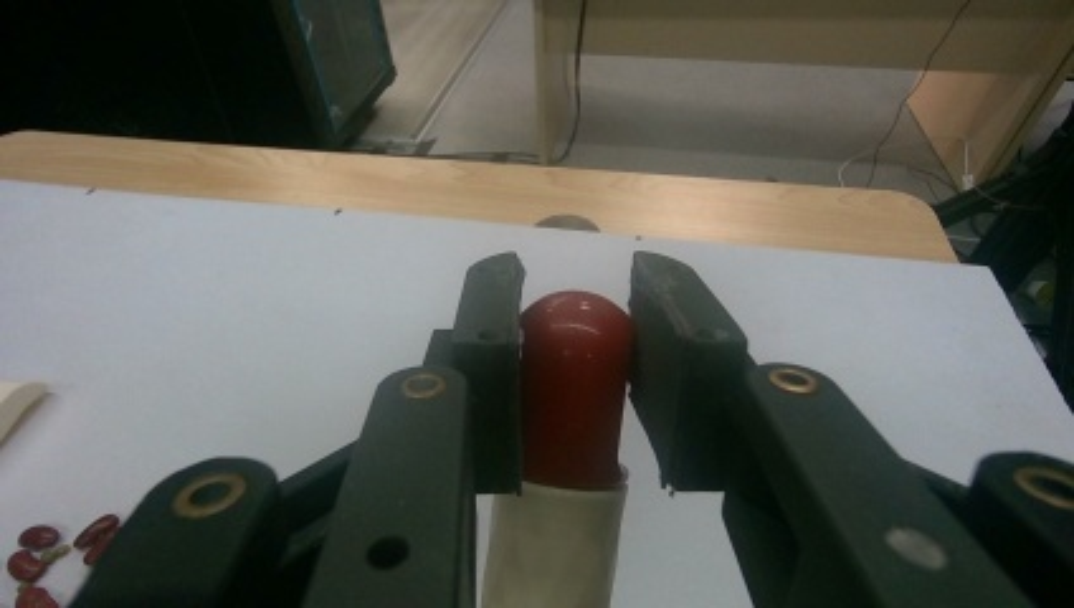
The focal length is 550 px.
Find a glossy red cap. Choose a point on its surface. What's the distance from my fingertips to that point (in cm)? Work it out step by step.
Where the fingertips would meet: at (579, 346), depth ≈ 11.2 cm
Glossy red cap: at (576, 325), depth ≈ 9.2 cm
Ahead = object depth − fingertip depth = 9.2 − 11.2 = -2.0 cm
Right of the fingertips ≈ -0.2 cm
Down from the fingertips ≈ -0.5 cm
Distance = √(ahead² + right² + down²) = √((-2.0)² + (-0.2)² + (-0.5)²) = 2.1 cm
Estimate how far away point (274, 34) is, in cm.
125.5
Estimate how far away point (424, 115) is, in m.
1.85
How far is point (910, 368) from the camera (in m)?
0.26
